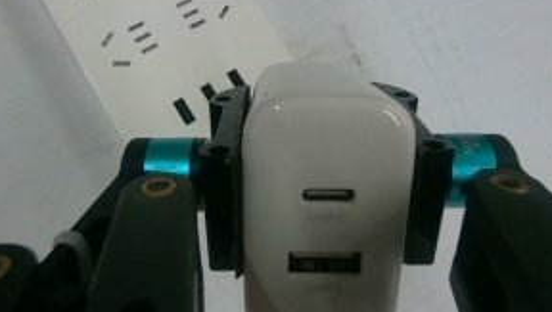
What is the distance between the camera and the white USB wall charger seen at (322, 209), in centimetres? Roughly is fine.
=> 9 centimetres.
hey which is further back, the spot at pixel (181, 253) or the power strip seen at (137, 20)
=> The power strip seen at (137, 20).
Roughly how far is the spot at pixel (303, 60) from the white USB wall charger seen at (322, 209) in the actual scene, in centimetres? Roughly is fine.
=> 16 centimetres.
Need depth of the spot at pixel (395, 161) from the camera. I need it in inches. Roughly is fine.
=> 3 inches.
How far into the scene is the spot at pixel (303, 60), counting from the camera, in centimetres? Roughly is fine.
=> 23 centimetres.
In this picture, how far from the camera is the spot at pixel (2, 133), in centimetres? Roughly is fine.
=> 20 centimetres.
